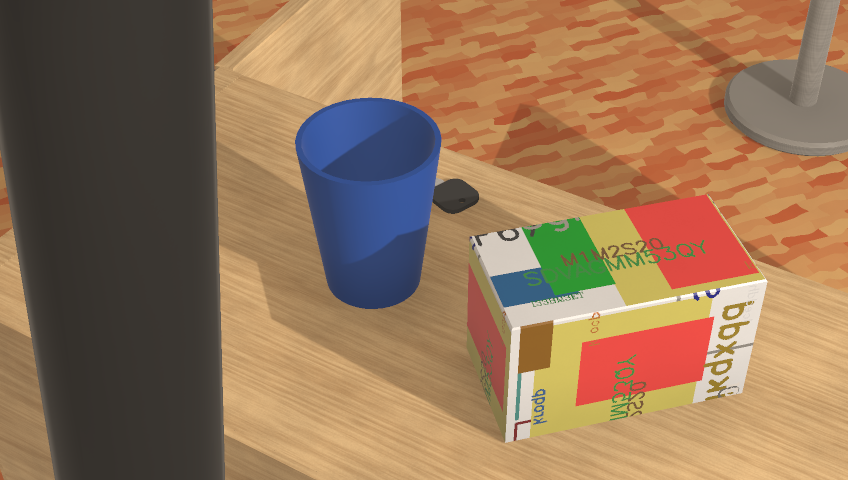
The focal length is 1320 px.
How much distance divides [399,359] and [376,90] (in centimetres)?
43.6

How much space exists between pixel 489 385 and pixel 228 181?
8.78 inches

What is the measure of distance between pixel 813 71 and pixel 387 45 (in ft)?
1.243

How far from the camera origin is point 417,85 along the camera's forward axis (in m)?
1.217

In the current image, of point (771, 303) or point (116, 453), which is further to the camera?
point (771, 303)

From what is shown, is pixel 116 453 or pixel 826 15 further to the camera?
pixel 826 15

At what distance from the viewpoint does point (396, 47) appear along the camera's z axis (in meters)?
1.057

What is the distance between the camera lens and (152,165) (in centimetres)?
29.9

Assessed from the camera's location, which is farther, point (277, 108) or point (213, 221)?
point (277, 108)

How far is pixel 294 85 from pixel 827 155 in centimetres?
48.7

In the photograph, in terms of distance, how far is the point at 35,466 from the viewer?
75.2 centimetres

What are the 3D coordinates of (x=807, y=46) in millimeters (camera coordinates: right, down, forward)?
(328, -166, 1128)

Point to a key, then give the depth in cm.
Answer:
(454, 195), 74.2 cm

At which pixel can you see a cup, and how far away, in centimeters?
(370, 214), 62.5 centimeters

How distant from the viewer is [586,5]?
1322mm

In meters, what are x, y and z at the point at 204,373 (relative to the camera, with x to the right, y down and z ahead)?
(-0.060, 0.037, 0.361)

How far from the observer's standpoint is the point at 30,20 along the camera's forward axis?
10.64 inches

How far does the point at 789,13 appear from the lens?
130.9cm

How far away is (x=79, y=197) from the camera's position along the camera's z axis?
0.986ft
